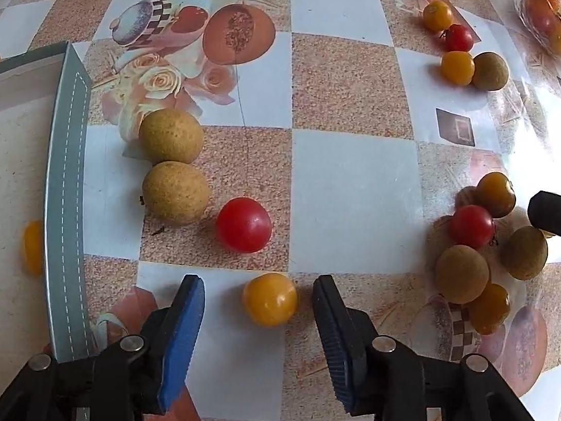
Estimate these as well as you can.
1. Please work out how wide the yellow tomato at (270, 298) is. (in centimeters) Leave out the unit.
2.0
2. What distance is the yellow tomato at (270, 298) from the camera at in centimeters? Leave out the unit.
11.1
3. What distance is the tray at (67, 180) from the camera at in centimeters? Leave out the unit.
12.0
